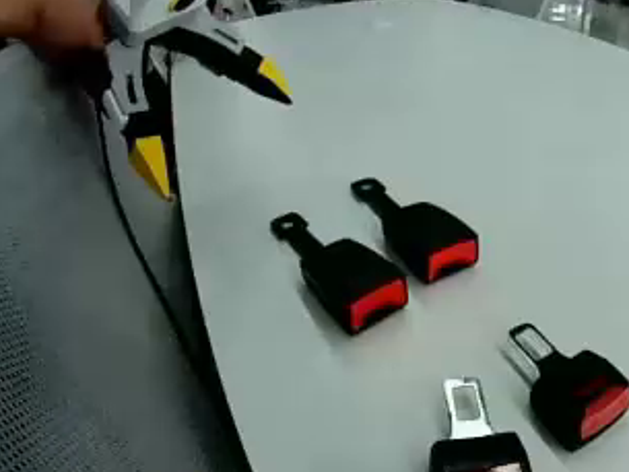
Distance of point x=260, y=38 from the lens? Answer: It's roughly 116.9 cm from the lens.
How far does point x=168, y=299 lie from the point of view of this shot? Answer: Point x=168, y=299 sits about 34.9 cm away.
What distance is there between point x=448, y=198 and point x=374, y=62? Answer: roughly 51.0 cm
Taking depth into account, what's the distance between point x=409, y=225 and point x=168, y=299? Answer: Around 20.5 cm.
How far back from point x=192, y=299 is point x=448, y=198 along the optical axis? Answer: Around 6.4 cm deeper.
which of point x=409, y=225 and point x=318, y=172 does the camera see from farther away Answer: Point x=318, y=172, by depth.
